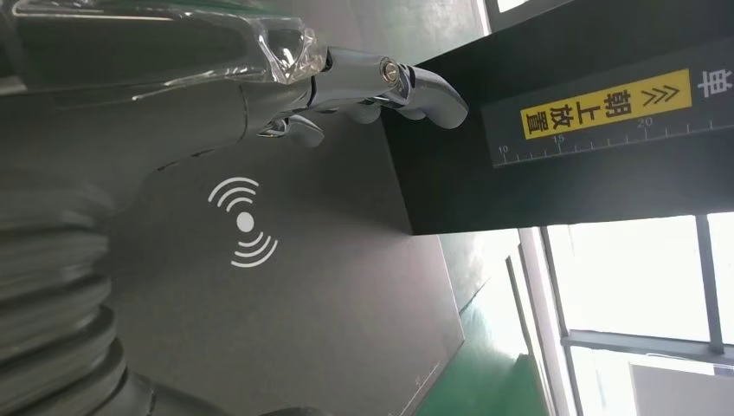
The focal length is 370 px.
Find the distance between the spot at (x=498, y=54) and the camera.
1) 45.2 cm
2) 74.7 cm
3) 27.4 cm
3) 27.4 cm
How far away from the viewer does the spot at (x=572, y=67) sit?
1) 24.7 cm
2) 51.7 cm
1) 24.7 cm
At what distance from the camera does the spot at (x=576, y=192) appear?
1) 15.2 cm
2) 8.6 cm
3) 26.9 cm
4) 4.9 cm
3) 26.9 cm
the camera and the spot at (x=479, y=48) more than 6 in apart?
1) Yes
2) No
1) Yes
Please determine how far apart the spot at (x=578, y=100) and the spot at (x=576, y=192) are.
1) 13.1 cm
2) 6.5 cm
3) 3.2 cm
2) 6.5 cm
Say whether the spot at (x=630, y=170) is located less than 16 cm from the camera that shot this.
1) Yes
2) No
2) No
